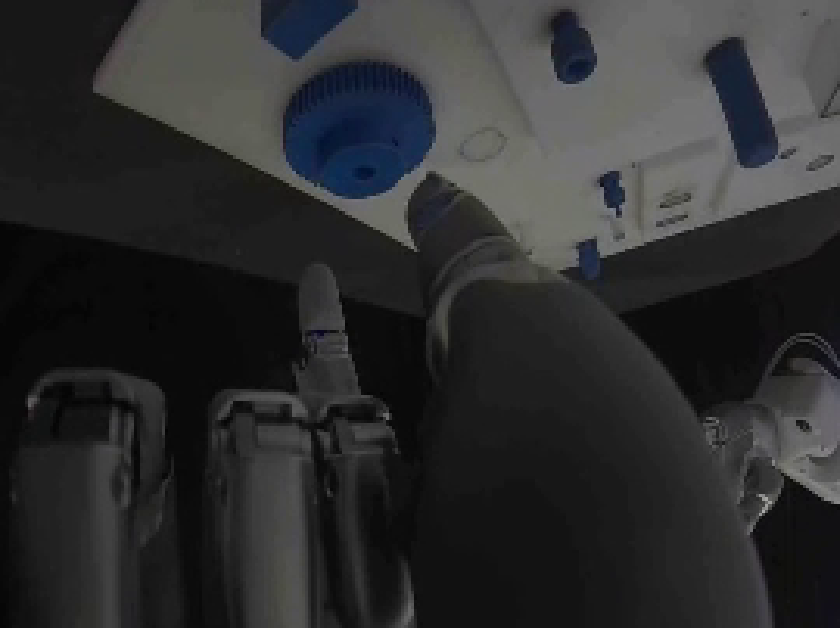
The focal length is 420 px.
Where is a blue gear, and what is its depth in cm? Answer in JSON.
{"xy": [359, 122], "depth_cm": 13.8}
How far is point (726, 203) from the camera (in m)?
0.271
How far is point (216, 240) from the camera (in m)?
0.239
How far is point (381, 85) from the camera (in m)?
0.130
